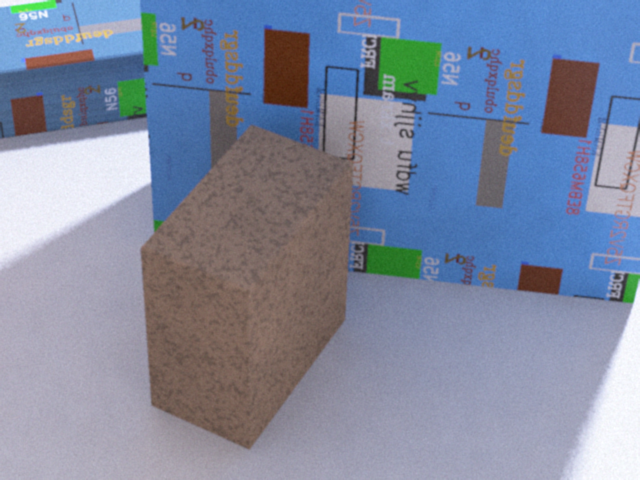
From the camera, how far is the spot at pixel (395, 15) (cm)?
56.8 cm
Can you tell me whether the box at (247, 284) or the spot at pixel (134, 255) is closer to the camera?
the box at (247, 284)
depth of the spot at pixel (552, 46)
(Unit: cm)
56.8 cm
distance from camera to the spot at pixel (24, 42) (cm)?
69.7 cm
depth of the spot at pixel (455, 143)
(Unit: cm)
60.3 cm
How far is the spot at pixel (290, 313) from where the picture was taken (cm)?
57.9 cm
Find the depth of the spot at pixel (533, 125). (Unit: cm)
59.3 cm
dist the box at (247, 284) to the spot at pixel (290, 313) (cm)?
4.5 cm
